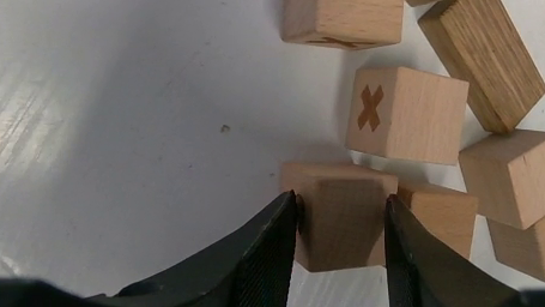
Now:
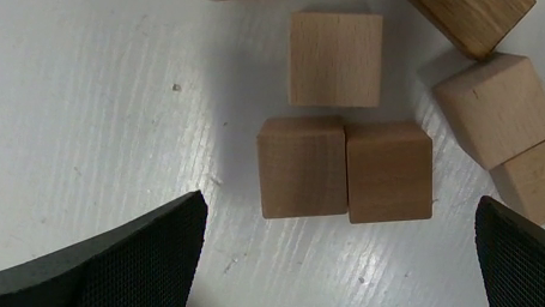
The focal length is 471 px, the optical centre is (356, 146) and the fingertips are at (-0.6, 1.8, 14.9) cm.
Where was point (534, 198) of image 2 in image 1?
out of view
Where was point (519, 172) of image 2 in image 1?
[544, 231]
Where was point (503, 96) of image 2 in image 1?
[541, 165]
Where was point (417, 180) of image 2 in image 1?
[463, 236]
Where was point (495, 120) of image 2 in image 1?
[534, 184]
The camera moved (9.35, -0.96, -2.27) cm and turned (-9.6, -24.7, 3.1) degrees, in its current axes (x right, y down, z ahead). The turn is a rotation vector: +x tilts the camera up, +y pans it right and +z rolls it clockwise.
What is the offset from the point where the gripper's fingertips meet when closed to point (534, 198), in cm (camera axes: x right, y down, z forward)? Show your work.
Match in image 1: out of view, so can't triangulate
Depth ~ 16.9 cm
Right of the camera = (x - centre x) * depth / focal length = (534 - 356) * 16.9 / 471 = 6.4 cm
Down from the camera = (y - centre y) * depth / focal length = (198 - 146) * 16.9 / 471 = 1.9 cm
From the fingertips = (right, down, depth) - fingertips = (6.4, 1.9, 16.9) - (-0.6, 1.8, 14.9) = (7.0, 0.1, 2.0) cm
Is that point where the fingertips would close? no
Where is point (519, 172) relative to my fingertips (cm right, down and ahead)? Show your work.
Match in image 1: (544, 231)
Lens distortion: small
Without the rotation = (544, 231) rotated by (9.6, 24.7, -3.1) degrees = (849, 145)
Parallax in x = 849 - 519 = 330 px
Pixels from centre = 849 - 356 = 493 px
Depth = (focal length * move right - pixels from centre * move ahead) / parallax = (471 * 9.35 - 493 * (-2.27)) / 330 = (4403.85 - (-1119.11)) / 330 = 5522.96 / 330 = 16.7 cm
Right of the camera = (x - centre x) * depth / focal length = (519 - 356) * 16.7 / 471 = 5.8 cm
Down from the camera = (y - centre y) * depth / focal length = (172 - 146) * 16.7 / 471 = 0.9 cm
From the fingertips = (right, down, depth) - fingertips = (5.8, 0.9, 16.7) - (-0.6, 1.8, 14.9) = (6.4, -0.9, 1.8) cm
Is that point where the fingertips would close? no
